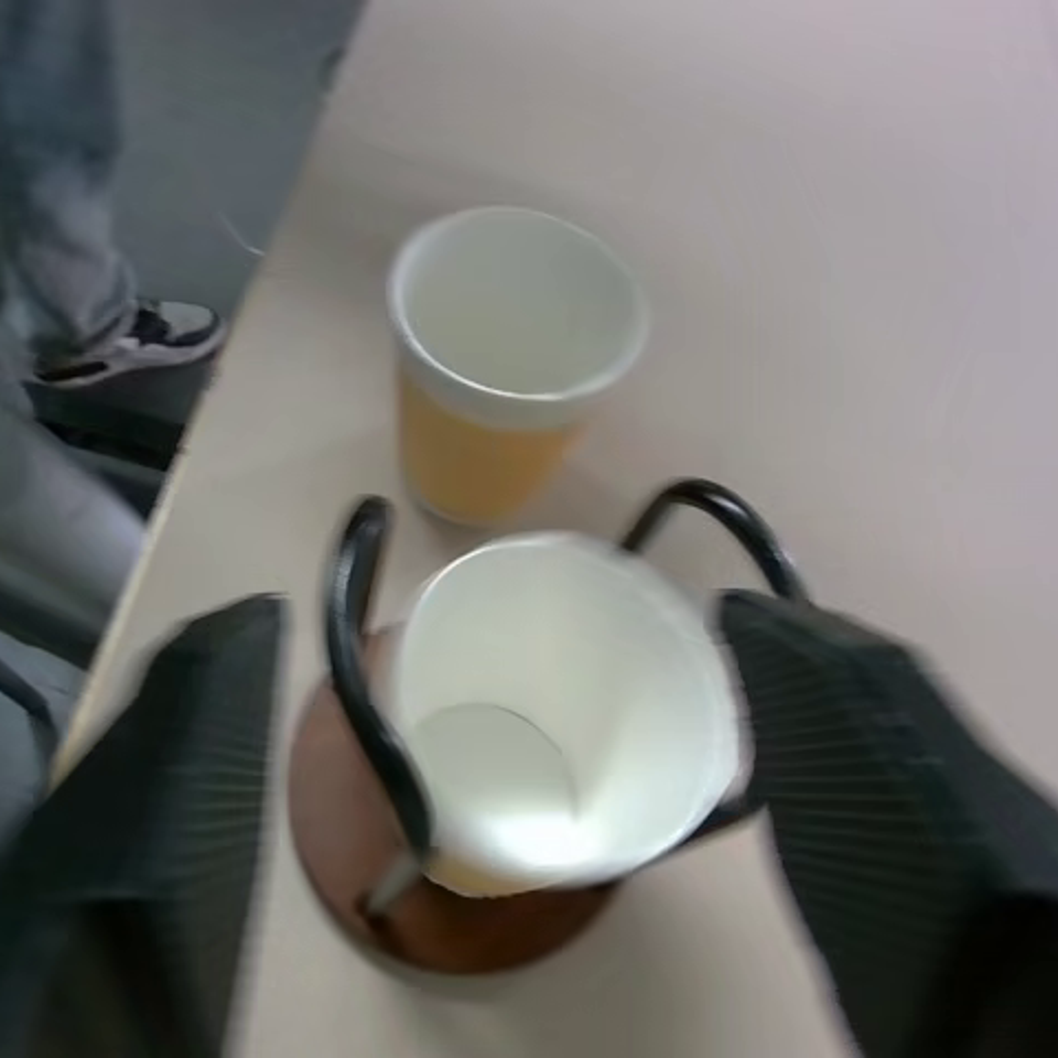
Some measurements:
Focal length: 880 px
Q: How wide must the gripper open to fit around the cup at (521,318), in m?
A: 0.068
